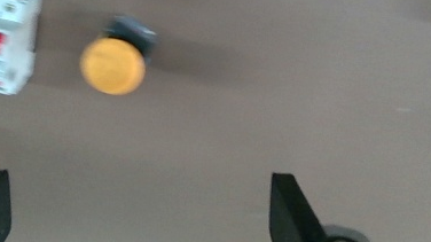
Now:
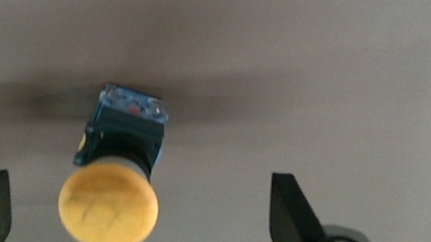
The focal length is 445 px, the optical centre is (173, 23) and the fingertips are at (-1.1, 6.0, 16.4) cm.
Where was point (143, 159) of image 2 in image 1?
[139, 49]
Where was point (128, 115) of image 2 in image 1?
[133, 31]
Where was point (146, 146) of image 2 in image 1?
[141, 47]
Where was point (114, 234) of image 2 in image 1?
[113, 80]
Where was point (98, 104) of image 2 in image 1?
[114, 20]
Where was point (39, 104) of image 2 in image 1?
[76, 18]
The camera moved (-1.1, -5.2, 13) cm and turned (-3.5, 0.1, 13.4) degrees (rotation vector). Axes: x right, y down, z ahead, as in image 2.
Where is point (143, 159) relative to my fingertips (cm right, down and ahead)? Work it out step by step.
Same point in image 1: (139, 49)
Lens distortion: small
Corrected for the turn = (139, 49) rotated by (3.5, -0.1, -13.4) degrees = (142, 29)
Shift in y = 29 − 159 = -130 px
Pixels from centre = 29 − 23 = 6 px
Depth = (focal length × move down − pixels from centre × move ahead) / shift = (445 × (-5.2) − 6 × 13) / (-130) = (-2314 − 78) / (-130) = -2392 / (-130) = 18.4 cm
Right of the camera = (x − centre x) × depth / focal length = (143 − 173) × 18.4 / 445 = -1.2 cm
Down from the camera = (y − centre y) × depth / focal length = (159 − 23) × 18.4 / 445 = 5.6 cm
From the fingertips = (right, down, depth) − fingertips = (-1.2, 5.6, 18.4) − (-1.1, 6.0, 16.4) = (-0.1, -0.4, 2.0) cm
Between the fingers? no
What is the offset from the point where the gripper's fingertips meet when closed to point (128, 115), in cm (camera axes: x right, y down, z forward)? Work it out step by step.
Same point in image 1: (133, 31)
Lens distortion: small
Corrected for the turn = (133, 31) rotated by (3.5, -0.1, -13.4) degrees = (132, 13)
Shift in y = 13 − 115 = -102 px
Pixels from centre = 13 − 23 = -10 px
Depth = (focal length × move down − pixels from centre × move ahead) / shift = (445 × (-5.2) − (-10) × 13) / (-102) = (-2314 − (-130)) / (-102) = -2184 / (-102) = 21.4 cm
Right of the camera = (x − centre x) × depth / focal length = (128 − 173) × 21.4 / 445 = -2.2 cm
Down from the camera = (y − centre y) × depth / focal length = (115 − 23) × 21.4 / 445 = 4.4 cm
From the fingertips = (right, down, depth) − fingertips = (-2.2, 4.4, 21.4) − (-1.1, 6.0, 16.4) = (-1.1, -1.6, 5.0) cm
Between the fingers? no
